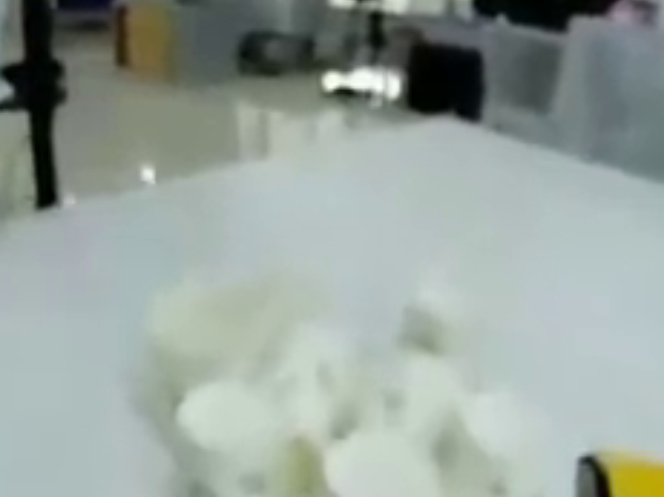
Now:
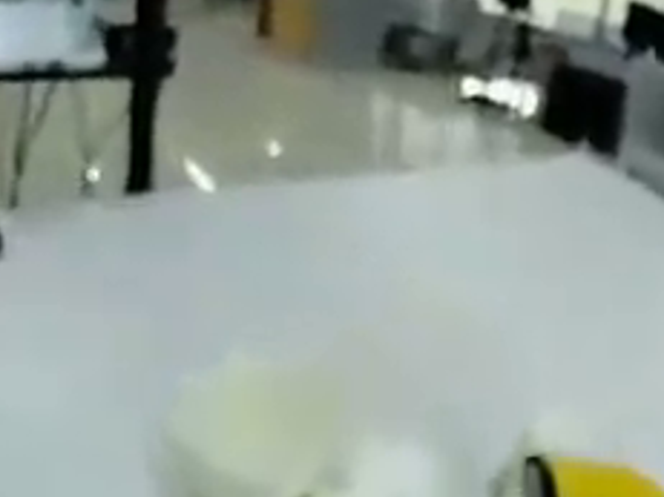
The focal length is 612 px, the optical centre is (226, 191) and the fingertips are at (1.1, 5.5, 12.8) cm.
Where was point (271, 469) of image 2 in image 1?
[231, 346]
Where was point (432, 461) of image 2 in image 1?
[352, 339]
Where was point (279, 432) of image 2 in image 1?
[233, 322]
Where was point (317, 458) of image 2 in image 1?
[264, 336]
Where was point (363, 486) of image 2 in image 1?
[298, 356]
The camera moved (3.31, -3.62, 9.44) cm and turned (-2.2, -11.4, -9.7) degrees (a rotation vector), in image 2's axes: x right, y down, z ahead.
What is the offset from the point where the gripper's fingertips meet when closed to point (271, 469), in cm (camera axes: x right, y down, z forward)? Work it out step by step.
In image 1: (231, 346)
Lens distortion: too large to triangulate
Depth by eye ≈ 23.2 cm
Right of the camera ≈ 1.8 cm
Down from the camera ≈ 11.4 cm
From the fingertips = (right, down, depth) - fingertips = (1.8, 11.4, 23.2) - (1.1, 5.5, 12.8) = (0.7, 5.9, 10.4) cm
Between the fingers? no
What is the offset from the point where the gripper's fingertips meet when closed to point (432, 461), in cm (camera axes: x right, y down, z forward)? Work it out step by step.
In image 1: (352, 339)
Lens distortion: too large to triangulate
Depth by eye ≈ 25.5 cm
Right of the camera ≈ 9.6 cm
Down from the camera ≈ 12.6 cm
From the fingertips = (right, down, depth) - fingertips = (9.6, 12.6, 25.5) - (1.1, 5.5, 12.8) = (8.5, 7.1, 12.7) cm
Between the fingers? no
